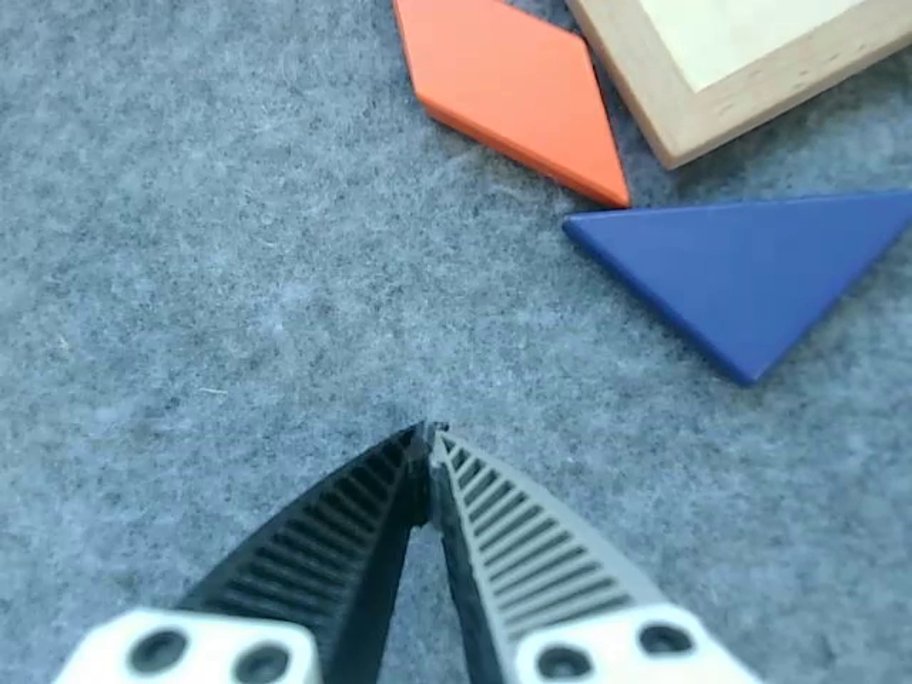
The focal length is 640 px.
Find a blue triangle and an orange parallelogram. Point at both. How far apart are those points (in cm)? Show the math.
Blue triangle: pixel (743, 277), depth ≈ 12.0 cm
Orange parallelogram: pixel (505, 77), depth ≈ 13.0 cm
Gap in the image plane ≈ 6.0 cm
Depth gap = 13.0 - 12.0 = 1.0 cm
Total distance = √(gap in the image plane² + depth gap²) = √(6.0² + 1.0²) = 6.1 cm
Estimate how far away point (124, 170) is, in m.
0.154
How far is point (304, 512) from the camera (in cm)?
10.0
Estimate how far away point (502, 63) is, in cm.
13.1
